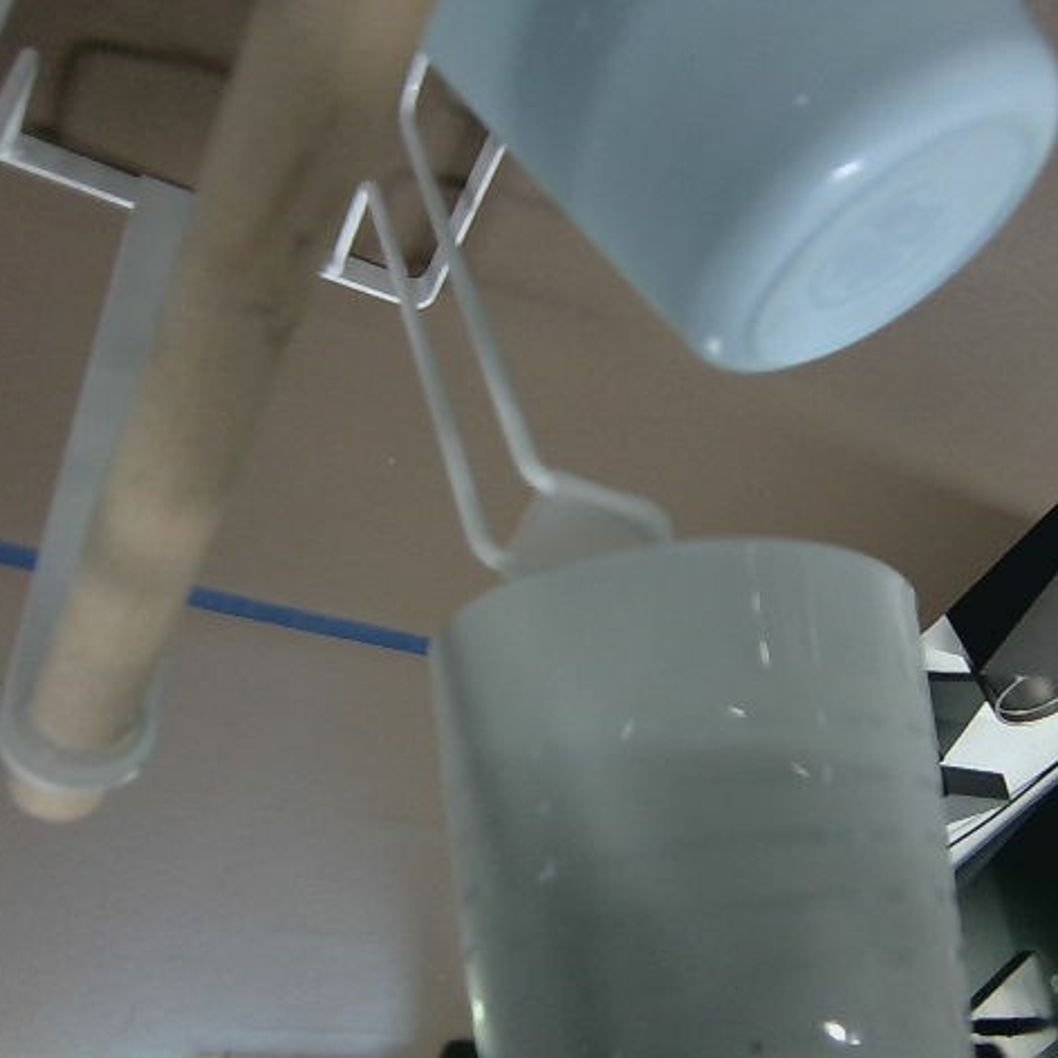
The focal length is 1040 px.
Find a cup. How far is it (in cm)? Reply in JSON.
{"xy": [691, 756], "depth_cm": 10.5}
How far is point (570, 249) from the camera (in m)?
0.297
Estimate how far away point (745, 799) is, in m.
0.105
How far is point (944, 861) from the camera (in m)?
0.123
